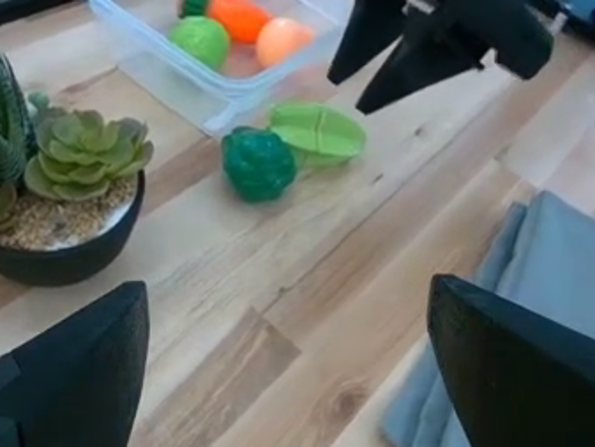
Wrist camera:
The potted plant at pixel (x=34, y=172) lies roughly 0.209 m from the fingertips.
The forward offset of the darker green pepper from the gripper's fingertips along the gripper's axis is 0.261 m.
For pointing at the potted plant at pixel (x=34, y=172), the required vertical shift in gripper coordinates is down.
